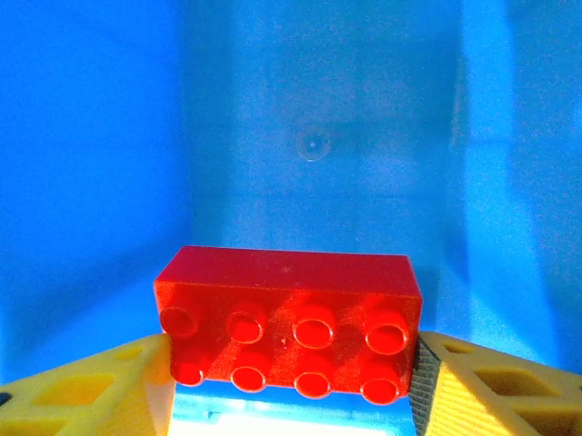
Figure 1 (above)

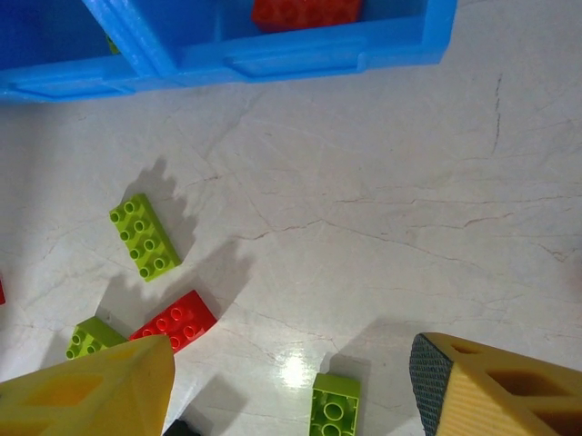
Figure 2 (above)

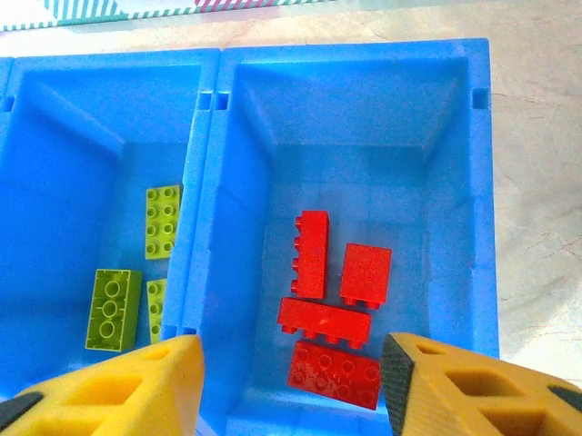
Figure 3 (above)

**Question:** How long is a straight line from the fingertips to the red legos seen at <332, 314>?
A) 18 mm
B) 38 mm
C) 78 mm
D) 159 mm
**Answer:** D

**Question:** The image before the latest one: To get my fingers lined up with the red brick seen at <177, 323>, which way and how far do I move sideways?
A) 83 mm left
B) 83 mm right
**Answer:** A

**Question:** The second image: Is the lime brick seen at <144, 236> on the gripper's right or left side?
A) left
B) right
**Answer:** A

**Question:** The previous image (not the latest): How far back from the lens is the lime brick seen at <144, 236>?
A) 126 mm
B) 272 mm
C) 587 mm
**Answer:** B

